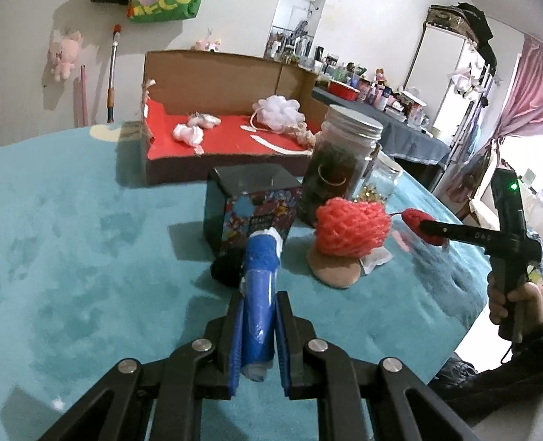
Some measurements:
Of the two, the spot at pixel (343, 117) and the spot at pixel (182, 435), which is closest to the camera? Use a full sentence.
Between the spot at pixel (182, 435) and the spot at pixel (343, 117), the nearer to the camera turns out to be the spot at pixel (182, 435).
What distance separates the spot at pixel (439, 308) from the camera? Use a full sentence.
The spot at pixel (439, 308) lies at roughly 22 centimeters from the camera.
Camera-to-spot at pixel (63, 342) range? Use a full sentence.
The distance between the camera and the spot at pixel (63, 342) comes out to 10 centimeters.
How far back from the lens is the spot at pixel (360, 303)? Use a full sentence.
The spot at pixel (360, 303) is at a depth of 20 centimeters.
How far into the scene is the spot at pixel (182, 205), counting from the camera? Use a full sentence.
The range from the camera to the spot at pixel (182, 205) is 24 centimeters.
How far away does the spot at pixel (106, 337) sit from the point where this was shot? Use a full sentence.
The spot at pixel (106, 337) has a depth from the camera of 12 centimeters.
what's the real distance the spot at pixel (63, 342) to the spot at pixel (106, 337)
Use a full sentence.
The straight-line distance between the spot at pixel (63, 342) and the spot at pixel (106, 337) is 4 centimeters.
